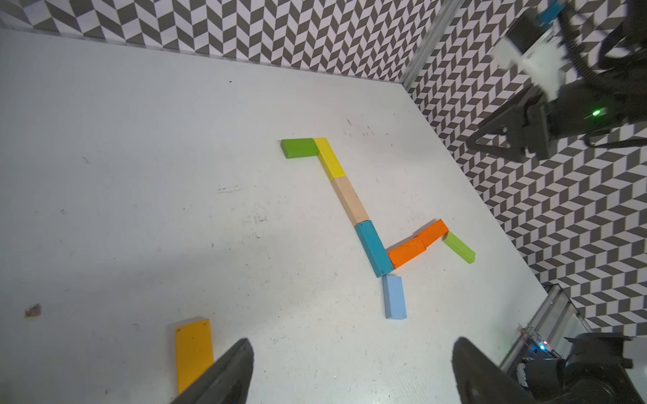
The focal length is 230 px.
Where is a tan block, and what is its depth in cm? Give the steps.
Position in the image: (351, 202)
Opposite edges: (338, 177), (361, 221)
Size in pixels = √((361 − 338)² + (221 − 177)²) = 50 px
Physical size ≈ 8.9 cm
Depth = focal length × physical size ÷ size in pixels = 230 × 8.9 ÷ 50 = 40.9 cm
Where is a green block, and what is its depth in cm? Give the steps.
Position in the image: (297, 147)
Opposite edges: (282, 149), (317, 146)
Size in pixels = √((317 − 282)² + (149 − 146)²) = 35 px
Physical size ≈ 6.6 cm
Depth = focal length × physical size ÷ size in pixels = 230 × 6.6 ÷ 35 = 43.4 cm
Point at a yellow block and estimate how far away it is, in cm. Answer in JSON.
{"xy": [194, 349], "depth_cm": 22.4}
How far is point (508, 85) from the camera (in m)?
0.583
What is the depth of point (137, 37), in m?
0.378
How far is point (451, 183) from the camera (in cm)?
60.7
